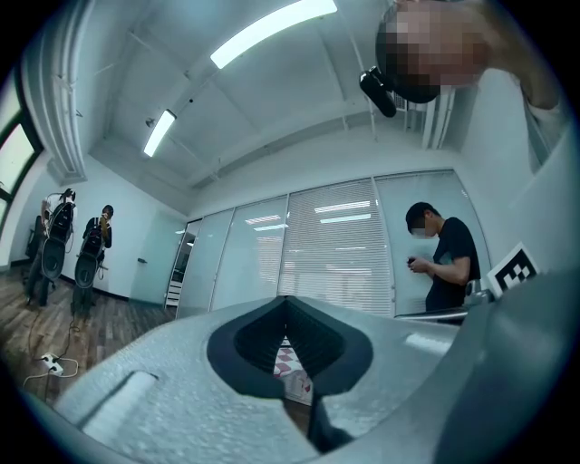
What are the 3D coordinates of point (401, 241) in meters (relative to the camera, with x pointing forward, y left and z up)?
(1.075, -1.058, -0.100)

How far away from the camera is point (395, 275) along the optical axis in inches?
39.44

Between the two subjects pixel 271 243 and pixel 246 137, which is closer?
pixel 271 243

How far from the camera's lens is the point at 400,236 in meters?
1.100

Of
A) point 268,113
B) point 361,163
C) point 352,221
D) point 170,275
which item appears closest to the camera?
point 352,221

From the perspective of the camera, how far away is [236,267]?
184.4 centimetres

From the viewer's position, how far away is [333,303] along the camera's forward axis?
114.9cm

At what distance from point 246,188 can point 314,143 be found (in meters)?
1.527

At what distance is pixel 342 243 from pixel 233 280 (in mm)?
1502

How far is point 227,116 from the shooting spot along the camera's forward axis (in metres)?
1.850

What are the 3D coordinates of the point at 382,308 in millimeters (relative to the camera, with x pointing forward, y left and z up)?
(943, -797, -664)

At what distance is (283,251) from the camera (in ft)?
5.286

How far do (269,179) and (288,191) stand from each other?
1.901 feet

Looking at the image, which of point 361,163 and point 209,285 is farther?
point 209,285

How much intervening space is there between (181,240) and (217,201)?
5.406 feet

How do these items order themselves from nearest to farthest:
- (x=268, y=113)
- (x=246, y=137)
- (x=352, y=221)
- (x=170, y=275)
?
(x=352, y=221) < (x=268, y=113) < (x=246, y=137) < (x=170, y=275)

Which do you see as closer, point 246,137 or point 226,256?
point 226,256

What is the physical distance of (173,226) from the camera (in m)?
3.050

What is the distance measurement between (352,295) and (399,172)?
1.471 m

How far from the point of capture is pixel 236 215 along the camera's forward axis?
2.356 meters

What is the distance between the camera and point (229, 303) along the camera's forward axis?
1.647 meters

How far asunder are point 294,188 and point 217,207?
6.121 ft

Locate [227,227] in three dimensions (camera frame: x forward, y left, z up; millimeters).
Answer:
(2302, 1085, 52)
